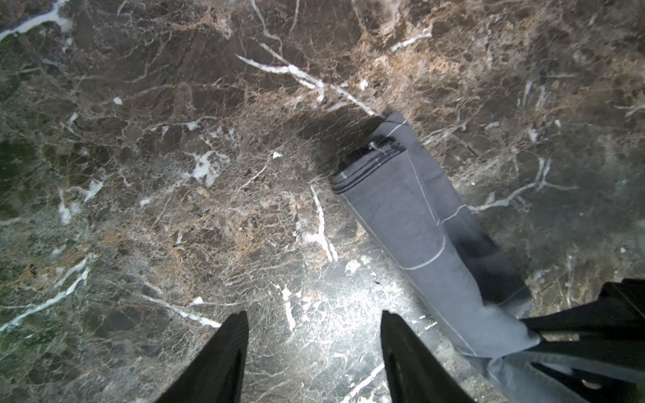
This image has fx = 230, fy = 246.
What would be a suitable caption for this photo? A robot gripper holds a grey cloth over a brown marbled surface.
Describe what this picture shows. A folded grey cloth with thin pale lines lies on a dark brown, white-veined marbled surface, with black gripper parts reaching in from the bottom and right edges.
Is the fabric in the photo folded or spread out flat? The fabric is folded into a narrow strip.
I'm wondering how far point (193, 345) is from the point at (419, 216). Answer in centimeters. 22.1
